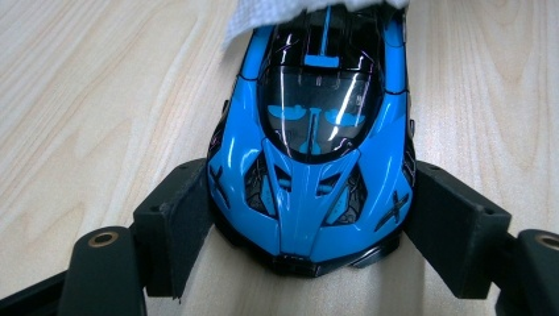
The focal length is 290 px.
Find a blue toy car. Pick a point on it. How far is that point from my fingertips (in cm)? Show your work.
Where the fingertips would meet: pixel (303, 177), depth ≈ 11.4 cm
Blue toy car: pixel (311, 154), depth ≈ 8.4 cm
Forward = object depth - fingertip depth = 8.4 - 11.4 = -3.0 cm
Right of the fingertips ≈ 0.0 cm
Down from the fingertips ≈ -0.8 cm
Straight-line distance = √(forward² + right² + down²) = √((-3.0)² + 0.0² + (-0.8)²) = 3.1 cm
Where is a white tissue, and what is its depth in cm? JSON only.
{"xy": [257, 13], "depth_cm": 10.6}
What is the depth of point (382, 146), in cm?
8.4
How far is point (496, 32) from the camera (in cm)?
14.1
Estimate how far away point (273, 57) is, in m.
0.096
